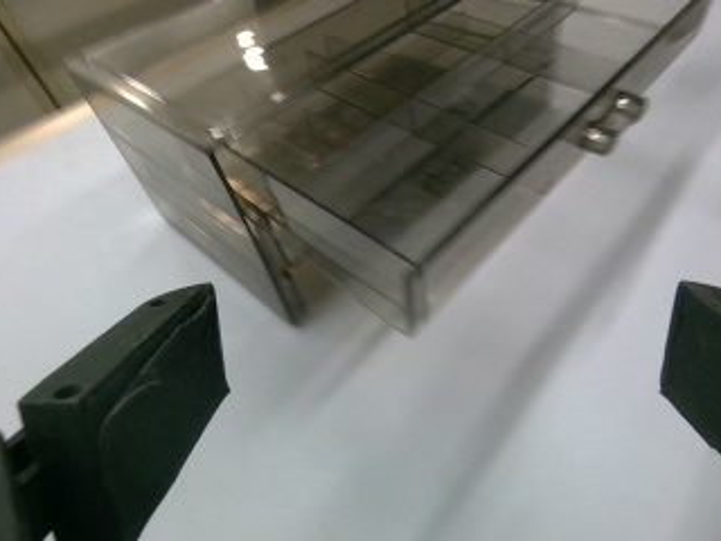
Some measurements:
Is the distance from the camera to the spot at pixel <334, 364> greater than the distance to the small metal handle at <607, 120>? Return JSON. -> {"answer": true}
